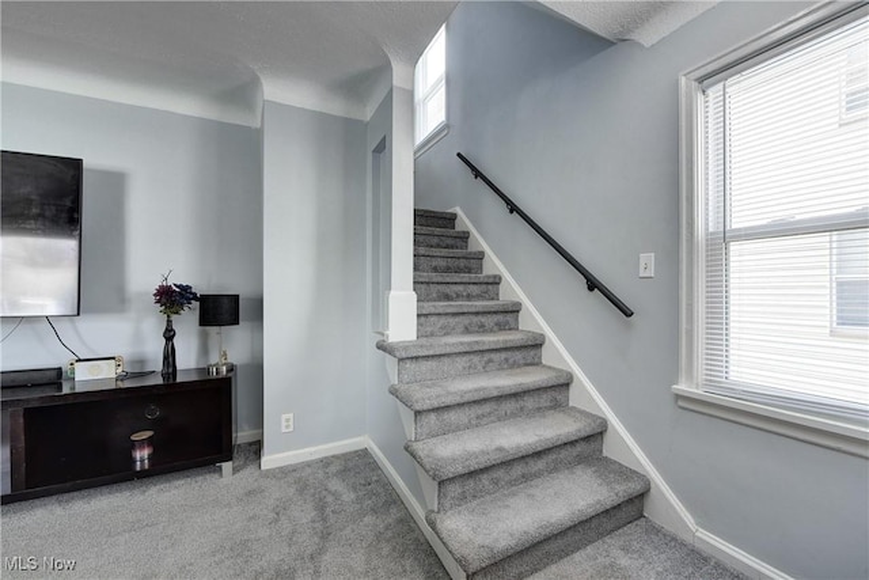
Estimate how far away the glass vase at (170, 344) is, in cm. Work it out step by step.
Endpoints: (169, 315), (169, 381)
Real size ≈ 40.1 cm
Size in pixels = 381 - 315 = 66 px
Focal length ≈ 360 px
Depth = focal length * real size / size in pixels = 360 * 40.1 / 66 = 218.7 cm
